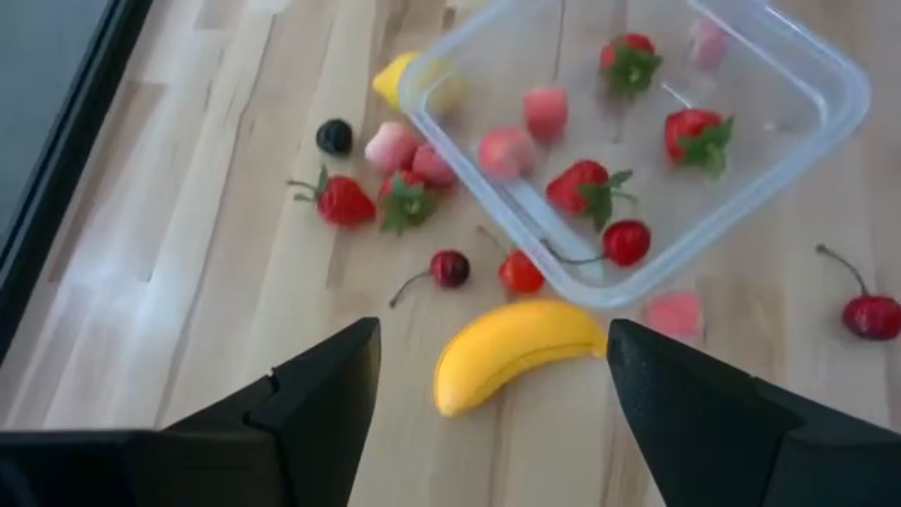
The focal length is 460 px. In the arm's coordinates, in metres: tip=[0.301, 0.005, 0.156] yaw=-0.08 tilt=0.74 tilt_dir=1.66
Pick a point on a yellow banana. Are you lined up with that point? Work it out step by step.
Yellow banana: pixel (513, 345)
Spot straight below the gripper: (517, 395)
Offset right in the image ≈ -0.001 m
Offset up in the image ≈ 0.021 m
Image right, in the arm's axes = (cos(yaw), sin(yaw)) = (cos(-0.08), sin(-0.08)) = (0.997, -0.080)
Image up, in the arm's axes = (-sin(yaw), cos(yaw)) = (0.080, 0.997)
Move = offset right × image right + offset up × image up = -0.001 × (0.997, -0.080) + 0.021 × (0.080, 0.997) = (0.001, 0.021) m
New position = tip + move = (0.301, 0.005) + (0.001, 0.021) = (0.302, 0.026) m
Distance to move = √(0.001² + 0.021²) = 0.021 m
Lined up (within 0.02 m)? 0.021 ≥ 0.02, so no
